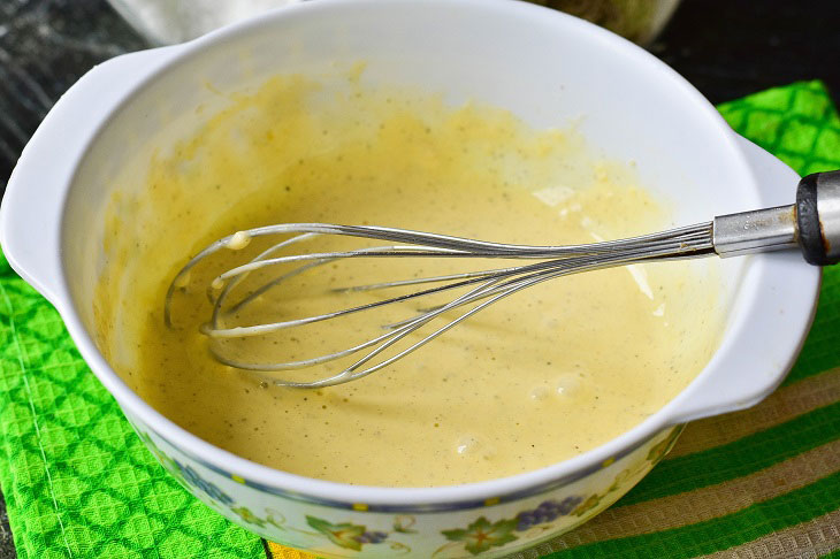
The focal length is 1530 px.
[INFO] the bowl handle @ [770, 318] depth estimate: 406 mm.
